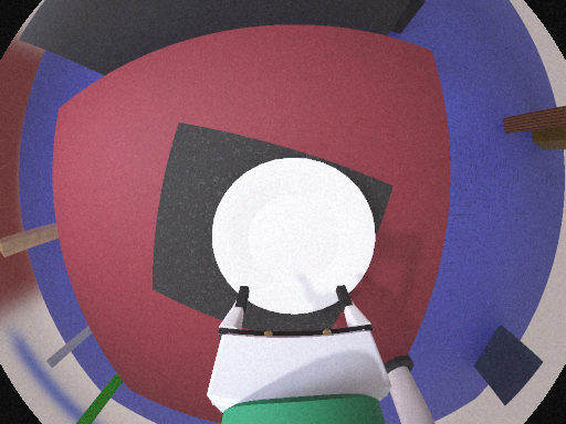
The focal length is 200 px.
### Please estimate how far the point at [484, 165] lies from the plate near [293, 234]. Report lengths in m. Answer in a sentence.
The plate near [293, 234] lies at a distance from the point at [484, 165] of about 1.575 metres.

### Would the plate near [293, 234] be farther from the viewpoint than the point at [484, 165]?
no

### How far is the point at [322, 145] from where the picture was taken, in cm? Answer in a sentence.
The z-distance from the camera to the point at [322, 145] is 24.6 centimetres.

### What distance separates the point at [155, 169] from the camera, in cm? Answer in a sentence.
The point at [155, 169] sits 26.1 centimetres from the camera.

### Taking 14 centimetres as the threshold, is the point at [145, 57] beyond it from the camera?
yes

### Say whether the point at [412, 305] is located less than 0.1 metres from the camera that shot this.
no

